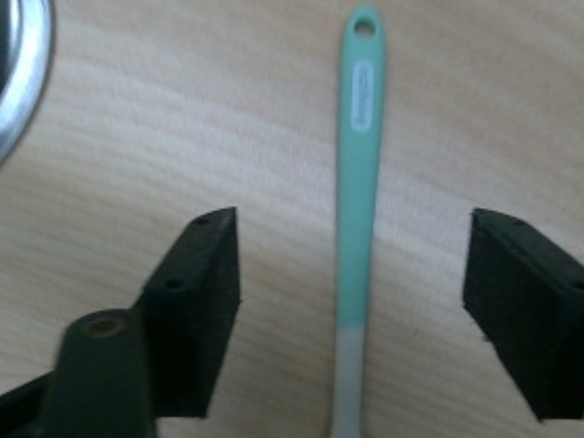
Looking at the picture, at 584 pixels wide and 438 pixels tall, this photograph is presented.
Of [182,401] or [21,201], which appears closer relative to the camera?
[182,401]

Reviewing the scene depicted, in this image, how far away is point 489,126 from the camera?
0.157 meters

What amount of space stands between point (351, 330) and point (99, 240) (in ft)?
0.297

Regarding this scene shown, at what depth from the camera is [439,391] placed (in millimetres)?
152

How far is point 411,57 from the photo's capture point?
159mm

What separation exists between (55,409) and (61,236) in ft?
0.386

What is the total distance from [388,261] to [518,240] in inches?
2.89

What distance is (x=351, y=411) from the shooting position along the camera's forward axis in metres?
0.151

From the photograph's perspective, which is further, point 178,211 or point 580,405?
point 178,211

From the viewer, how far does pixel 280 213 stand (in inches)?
6.16

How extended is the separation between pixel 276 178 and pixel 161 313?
9.2cm

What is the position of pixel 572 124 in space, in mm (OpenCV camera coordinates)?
(100, -34, 156)

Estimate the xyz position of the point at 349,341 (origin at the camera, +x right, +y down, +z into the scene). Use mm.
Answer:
(19, 41, 151)

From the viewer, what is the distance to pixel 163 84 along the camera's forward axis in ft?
0.524

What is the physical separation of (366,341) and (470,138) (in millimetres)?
79

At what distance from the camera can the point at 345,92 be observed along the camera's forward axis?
15.5 centimetres

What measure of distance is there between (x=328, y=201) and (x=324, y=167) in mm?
12

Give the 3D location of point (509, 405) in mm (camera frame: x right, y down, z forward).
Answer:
(74, 64, 151)

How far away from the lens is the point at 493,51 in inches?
6.22

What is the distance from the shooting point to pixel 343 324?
15.2 centimetres

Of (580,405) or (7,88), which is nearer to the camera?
(580,405)
